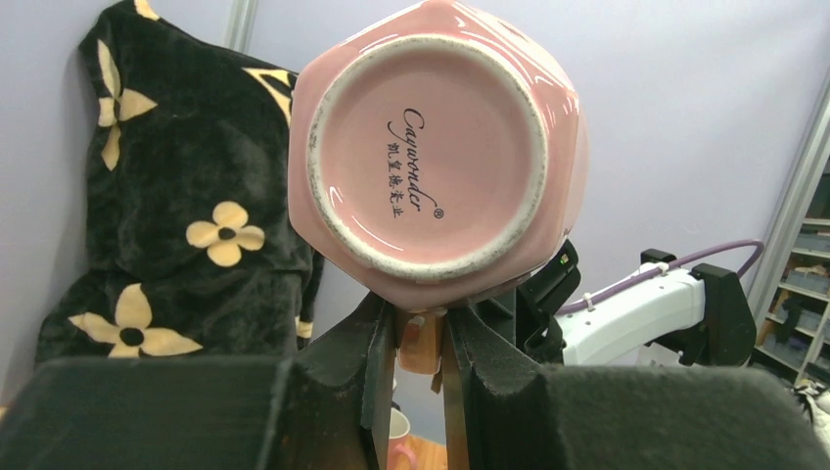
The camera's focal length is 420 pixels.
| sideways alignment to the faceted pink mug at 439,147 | right by 0.4 centimetres |
